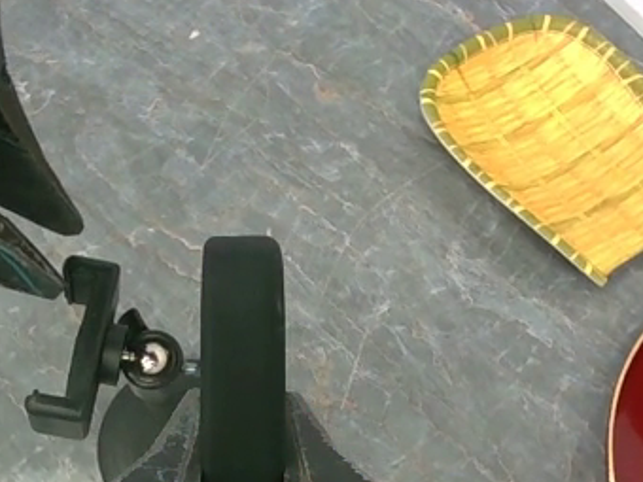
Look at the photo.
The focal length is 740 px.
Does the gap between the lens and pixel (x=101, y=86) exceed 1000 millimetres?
no

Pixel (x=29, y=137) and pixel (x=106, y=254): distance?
about 258 millimetres

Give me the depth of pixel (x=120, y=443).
about 456 millimetres

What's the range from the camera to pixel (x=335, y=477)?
about 97 millimetres

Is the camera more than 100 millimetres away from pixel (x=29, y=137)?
yes

